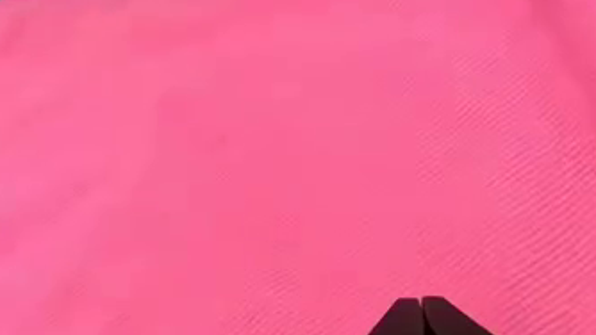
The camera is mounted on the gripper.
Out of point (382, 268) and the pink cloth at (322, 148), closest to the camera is point (382, 268).
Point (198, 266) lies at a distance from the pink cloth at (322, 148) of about 2.2 inches.
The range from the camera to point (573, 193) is 6.0 inches.
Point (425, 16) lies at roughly 7.9 inches from the camera.
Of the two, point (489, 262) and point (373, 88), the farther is point (373, 88).
